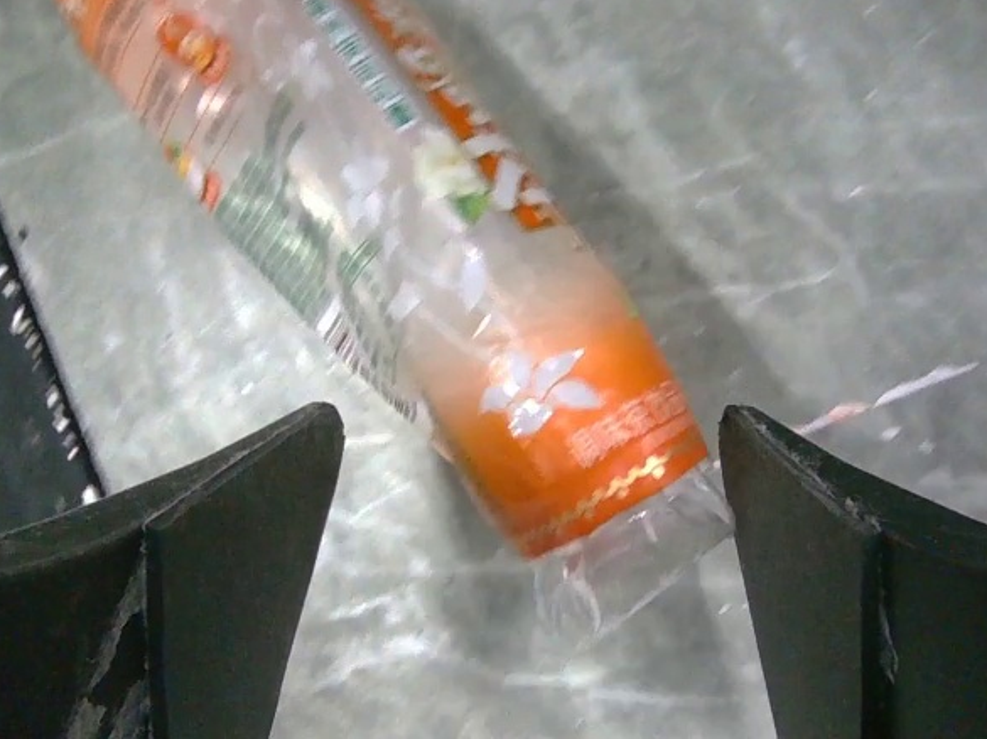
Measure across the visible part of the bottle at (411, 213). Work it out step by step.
Physical span ≈ 5.7 cm
Endpoints: (293, 304), (506, 141)
Span in pixels = √((506 − 293)² + (304 − 141)²) = 268 px
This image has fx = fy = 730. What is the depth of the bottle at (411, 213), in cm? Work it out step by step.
Depth = focal length × physical span / span in pixels = 730 × 5.7 / 268 = 15.5 cm
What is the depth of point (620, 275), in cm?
18.0
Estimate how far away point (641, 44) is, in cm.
17.9
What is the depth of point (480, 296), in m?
0.14
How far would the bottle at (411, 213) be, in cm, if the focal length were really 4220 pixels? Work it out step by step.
Depth = focal length × physical span / span in pixels = 4220 × 5.7 / 268 = 89.8 cm
